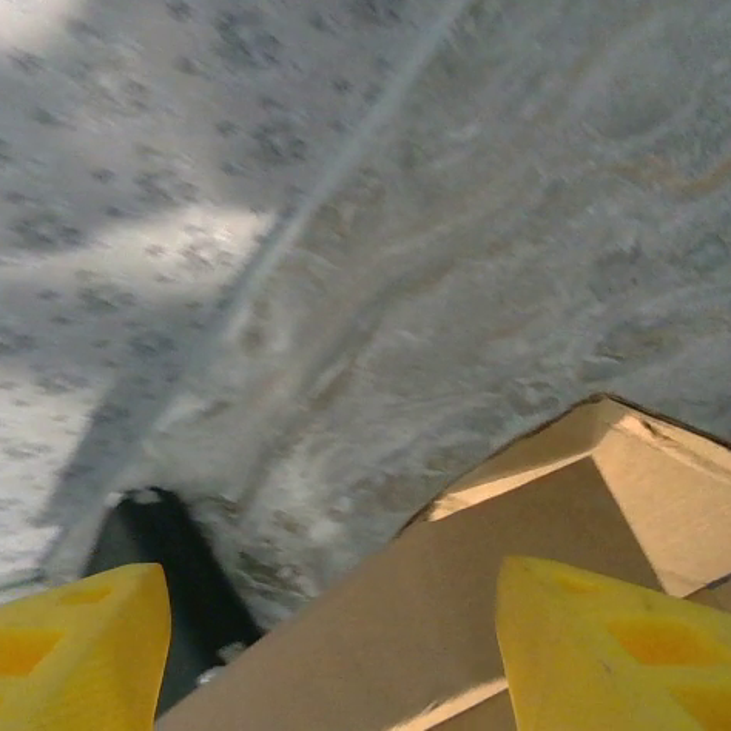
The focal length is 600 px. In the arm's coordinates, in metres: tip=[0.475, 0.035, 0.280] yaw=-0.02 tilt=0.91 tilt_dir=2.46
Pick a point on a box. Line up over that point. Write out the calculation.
Box: at (606, 515)
Where the gripper would land: (576, 509)
Gap right in the picture ≈ 0.005 m
Gap up in the picture ≈ -0.002 m
Picture right, in the arm's axes = (cos(yaw), sin(yaw)) = (cos(-0.02), sin(-0.02)) = (1.000, -0.020)
Picture up, in the arm's axes = (-sin(yaw), cos(yaw)) = (0.020, 1.000)
Move = gap right × picture right + gap up × picture up = 0.005 × (1.000, -0.020) + (-0.002) × (0.020, 1.000) = (0.005, -0.002) m
Goal = tip + move = (0.475, 0.035) + (0.005, -0.002) = (0.480, 0.033) m
Length of the move = √(0.005² + (-0.002)²) = 0.005 m
Already lined up (within 0.02 m)? 0.005 < 0.02, so yes
